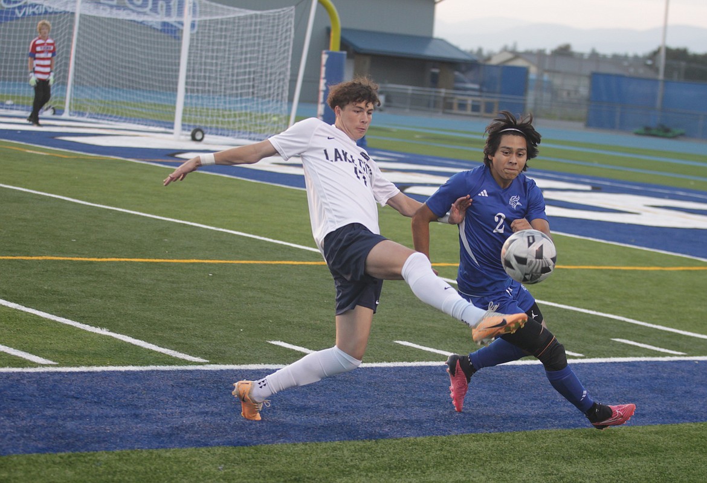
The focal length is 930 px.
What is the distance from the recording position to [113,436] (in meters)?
4.34

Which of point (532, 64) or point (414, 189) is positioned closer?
point (414, 189)

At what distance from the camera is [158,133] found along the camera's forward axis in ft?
76.7

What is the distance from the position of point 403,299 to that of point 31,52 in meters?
15.5

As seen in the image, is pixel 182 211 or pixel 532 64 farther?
pixel 532 64

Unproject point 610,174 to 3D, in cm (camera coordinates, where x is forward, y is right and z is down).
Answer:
(2388, 663, -174)

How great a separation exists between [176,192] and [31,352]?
772cm

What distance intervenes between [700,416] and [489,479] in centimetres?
206

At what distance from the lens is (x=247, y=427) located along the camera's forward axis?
4.70 m

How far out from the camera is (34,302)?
6.67 metres

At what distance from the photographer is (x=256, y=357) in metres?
5.99

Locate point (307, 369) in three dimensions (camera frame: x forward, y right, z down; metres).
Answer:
(4.77, -0.23, 0.66)

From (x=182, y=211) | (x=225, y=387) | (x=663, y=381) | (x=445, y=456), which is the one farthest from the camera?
(x=182, y=211)

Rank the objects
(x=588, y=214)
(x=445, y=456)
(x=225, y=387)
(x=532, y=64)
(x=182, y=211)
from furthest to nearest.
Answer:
1. (x=532, y=64)
2. (x=588, y=214)
3. (x=182, y=211)
4. (x=225, y=387)
5. (x=445, y=456)

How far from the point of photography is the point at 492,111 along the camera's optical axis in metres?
49.8

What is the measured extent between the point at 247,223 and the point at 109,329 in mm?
5196

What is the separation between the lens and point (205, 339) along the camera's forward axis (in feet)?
20.5

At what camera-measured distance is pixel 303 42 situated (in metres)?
50.2

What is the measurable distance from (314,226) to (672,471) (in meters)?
2.18

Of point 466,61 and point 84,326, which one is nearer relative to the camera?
point 84,326

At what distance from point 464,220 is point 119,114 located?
78.3 feet

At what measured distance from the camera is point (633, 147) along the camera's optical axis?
122 ft

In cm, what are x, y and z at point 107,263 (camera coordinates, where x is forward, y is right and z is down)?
(823, -219, 20)
